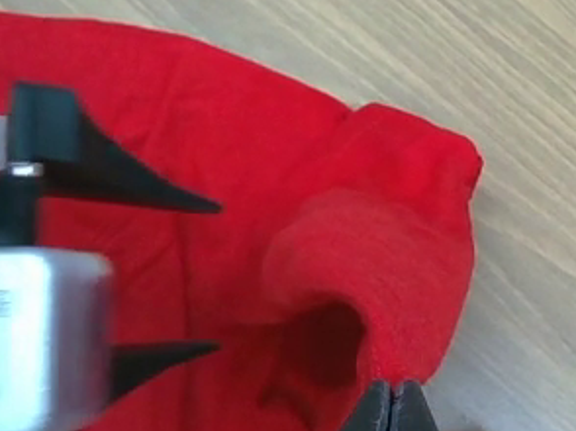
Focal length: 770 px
The spot at [449, 418] or the spot at [69, 42], farther from camera?
=> spot at [69, 42]
Could you estimate how far the spot at [475, 339] is from the camera, in millimetres? Digits only.
=> 419
How far off is the spot at [449, 418] from the spot at [153, 138], in millimetres? Digits only.
=> 230
Calculate the distance from the spot at [185, 24] to the spot at [132, 59]. Answer in millimetres. Digits only.
=> 37
What's the camera depth reading for the spot at [185, 24], in millimetres? Digits only.
=> 482
what depth is the spot at [153, 138] at
Answer in millimetres. Digits only.
=> 463
